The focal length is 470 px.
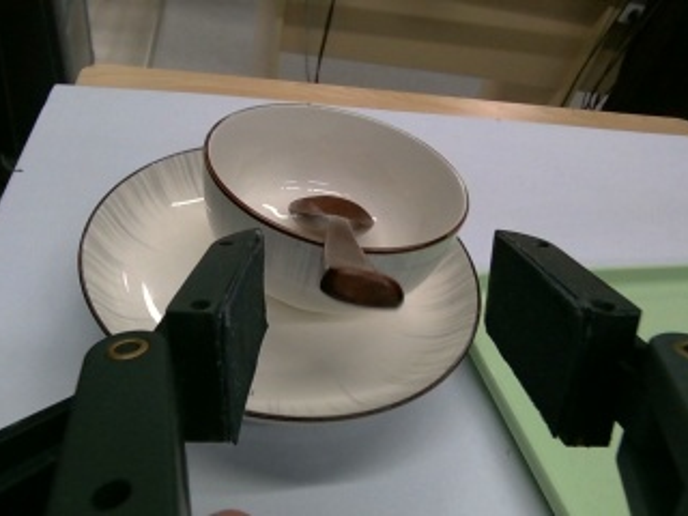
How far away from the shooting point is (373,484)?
6.96 inches

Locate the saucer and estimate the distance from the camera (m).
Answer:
(142,259), 0.220 m

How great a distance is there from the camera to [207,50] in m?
2.065

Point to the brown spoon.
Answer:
(345,250)

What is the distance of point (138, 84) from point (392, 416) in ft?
1.242

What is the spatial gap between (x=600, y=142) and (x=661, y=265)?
22.3 cm

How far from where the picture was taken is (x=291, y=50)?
1.462 meters

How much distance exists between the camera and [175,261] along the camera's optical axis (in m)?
0.229

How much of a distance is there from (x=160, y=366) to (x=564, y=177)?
413 mm

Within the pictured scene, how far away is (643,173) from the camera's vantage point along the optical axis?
0.450 meters

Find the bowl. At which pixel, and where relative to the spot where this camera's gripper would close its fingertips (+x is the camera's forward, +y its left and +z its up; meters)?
(336, 188), offset (0.136, 0.011, 0.045)

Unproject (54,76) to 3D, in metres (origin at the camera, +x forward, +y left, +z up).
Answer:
(1.169, 0.744, 0.466)

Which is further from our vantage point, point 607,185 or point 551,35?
point 551,35

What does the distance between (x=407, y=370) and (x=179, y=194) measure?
153 mm

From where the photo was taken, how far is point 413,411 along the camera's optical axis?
20.4 centimetres

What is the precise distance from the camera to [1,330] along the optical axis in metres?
0.191

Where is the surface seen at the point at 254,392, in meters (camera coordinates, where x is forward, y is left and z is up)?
(0.186, 0.036, -0.054)

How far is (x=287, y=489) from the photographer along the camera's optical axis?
0.556ft

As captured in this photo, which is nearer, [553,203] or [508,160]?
[553,203]

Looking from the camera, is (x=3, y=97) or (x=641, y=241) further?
(x=3, y=97)
